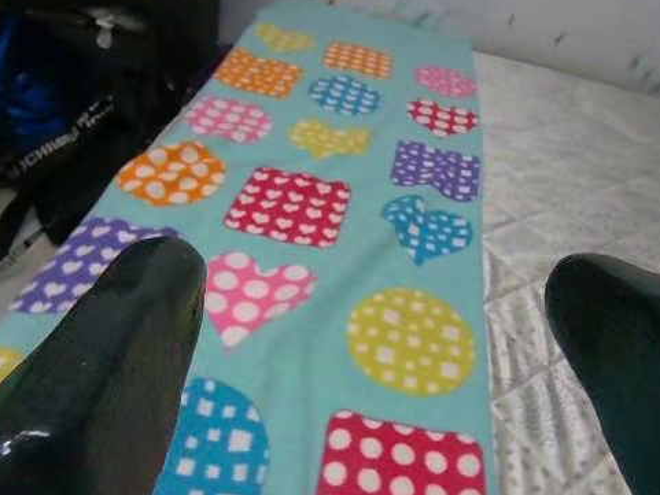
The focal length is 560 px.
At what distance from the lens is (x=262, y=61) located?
102.6 centimetres

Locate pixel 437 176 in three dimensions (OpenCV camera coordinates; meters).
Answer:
(0.164, -0.110, 0.844)

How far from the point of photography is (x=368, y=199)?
29.98 inches

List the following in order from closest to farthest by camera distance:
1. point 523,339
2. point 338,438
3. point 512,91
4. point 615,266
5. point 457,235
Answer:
point 615,266, point 338,438, point 523,339, point 457,235, point 512,91

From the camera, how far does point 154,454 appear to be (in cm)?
8.1

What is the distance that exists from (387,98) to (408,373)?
0.612 meters

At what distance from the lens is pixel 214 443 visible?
0.460m

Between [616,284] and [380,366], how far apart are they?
1.574ft

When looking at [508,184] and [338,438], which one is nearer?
[338,438]

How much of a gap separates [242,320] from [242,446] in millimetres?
138

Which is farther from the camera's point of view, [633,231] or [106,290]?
[633,231]

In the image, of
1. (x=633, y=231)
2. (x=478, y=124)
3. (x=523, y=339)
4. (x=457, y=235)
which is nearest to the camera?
(x=523, y=339)

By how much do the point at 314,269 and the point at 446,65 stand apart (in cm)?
74.4

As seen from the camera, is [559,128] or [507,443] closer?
[507,443]

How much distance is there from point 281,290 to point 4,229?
0.793 meters

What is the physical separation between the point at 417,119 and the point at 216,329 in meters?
0.586

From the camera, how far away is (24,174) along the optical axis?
121.3 cm

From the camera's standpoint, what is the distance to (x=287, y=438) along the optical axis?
1.552 feet

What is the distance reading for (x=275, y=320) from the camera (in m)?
0.571

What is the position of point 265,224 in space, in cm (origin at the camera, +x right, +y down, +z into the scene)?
(-7.9, -2.9, 68.4)

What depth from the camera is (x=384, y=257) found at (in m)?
0.677

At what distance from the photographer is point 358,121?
0.925 metres

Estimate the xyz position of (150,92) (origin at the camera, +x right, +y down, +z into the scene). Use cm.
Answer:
(-35.6, -30.8, 109.9)
